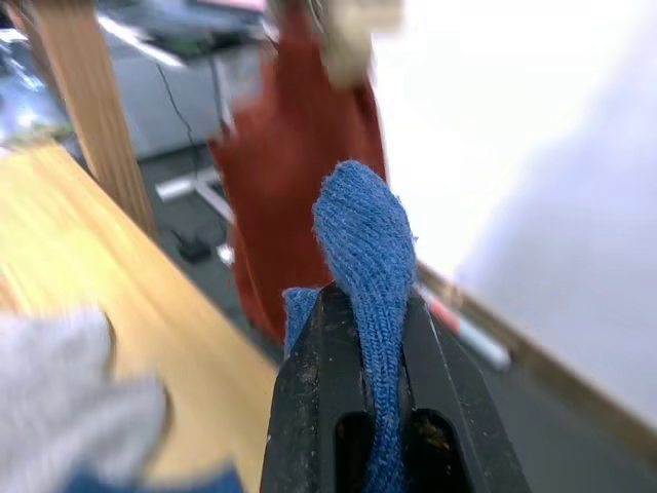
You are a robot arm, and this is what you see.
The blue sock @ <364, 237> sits 3.3 inches from the camera.
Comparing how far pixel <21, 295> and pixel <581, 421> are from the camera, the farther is pixel <581, 421>.
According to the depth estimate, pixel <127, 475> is 7.6 inches from the camera.
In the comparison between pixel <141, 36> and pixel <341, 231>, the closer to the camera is pixel <341, 231>.
